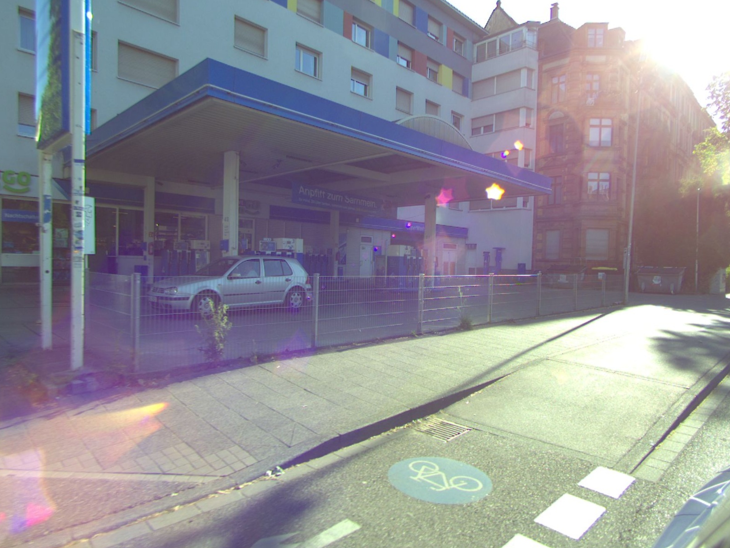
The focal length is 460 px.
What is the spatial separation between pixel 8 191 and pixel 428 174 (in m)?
14.7

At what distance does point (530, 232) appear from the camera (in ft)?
111

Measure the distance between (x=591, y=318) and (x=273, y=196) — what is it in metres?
15.8

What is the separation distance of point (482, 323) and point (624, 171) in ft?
98.4

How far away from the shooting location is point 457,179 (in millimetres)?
18052

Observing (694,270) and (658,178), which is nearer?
(694,270)

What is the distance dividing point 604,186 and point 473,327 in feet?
89.2

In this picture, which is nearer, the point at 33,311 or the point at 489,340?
the point at 489,340

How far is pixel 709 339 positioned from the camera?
9.44 meters

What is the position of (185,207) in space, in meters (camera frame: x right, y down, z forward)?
(-7.79, -2.77, 19.47)

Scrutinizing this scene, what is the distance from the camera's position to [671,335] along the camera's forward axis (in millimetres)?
9775

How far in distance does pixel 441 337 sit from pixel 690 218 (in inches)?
1026

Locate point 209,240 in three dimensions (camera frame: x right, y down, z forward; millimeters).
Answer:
(-6721, -1414, 19452)

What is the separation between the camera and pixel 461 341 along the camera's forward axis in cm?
765

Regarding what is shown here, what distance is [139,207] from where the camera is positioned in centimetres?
1819

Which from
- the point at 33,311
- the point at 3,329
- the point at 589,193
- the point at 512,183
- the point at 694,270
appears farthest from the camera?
the point at 589,193

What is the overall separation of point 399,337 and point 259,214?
16.2 m

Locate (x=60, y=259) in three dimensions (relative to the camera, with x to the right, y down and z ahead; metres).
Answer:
(-10.85, -0.50, 15.66)

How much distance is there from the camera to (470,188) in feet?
66.4

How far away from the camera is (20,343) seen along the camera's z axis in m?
6.26

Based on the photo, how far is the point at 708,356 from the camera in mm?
7820

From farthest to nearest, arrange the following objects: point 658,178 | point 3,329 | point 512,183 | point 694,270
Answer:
point 658,178, point 694,270, point 512,183, point 3,329

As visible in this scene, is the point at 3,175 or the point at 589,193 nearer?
the point at 3,175
